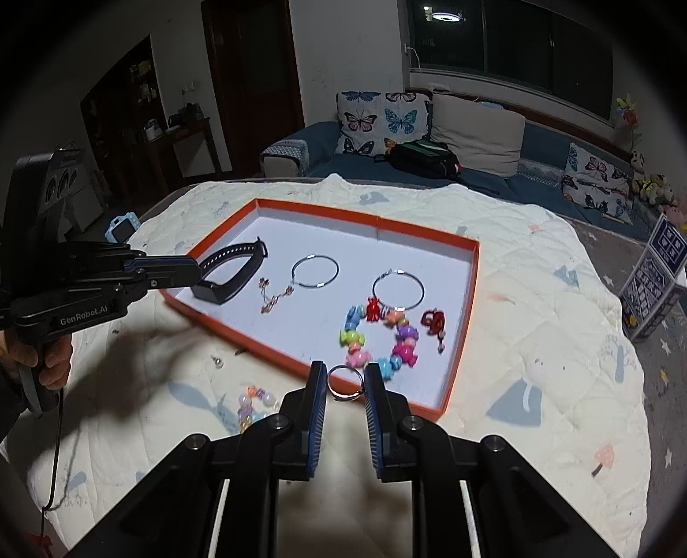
Input: Judging from the image, how far is the orange tray seen at (468, 311) from the surface at (558, 381)?
Output: 4.0 inches.
Input: I'd like the distance from the camera to the surface at (427, 98).
Output: 54.8 inches.
Input: Give me the depth of the surface at (307, 414).
Output: 3.2 inches.
Input: What's the depth to the orange tray seen at (468, 311)?
Output: 8.0 inches.
Input: depth of the surface at (529, 184)
Output: 51.3 inches.
Input: Seen from the camera, which is farther off, the surface at (558, 381) or the surface at (412, 250)?
Output: The surface at (412, 250).
Input: How far apart are the surface at (315, 70) and the surface at (529, 184) in real space, point to point?
Output: 66.2 inches.
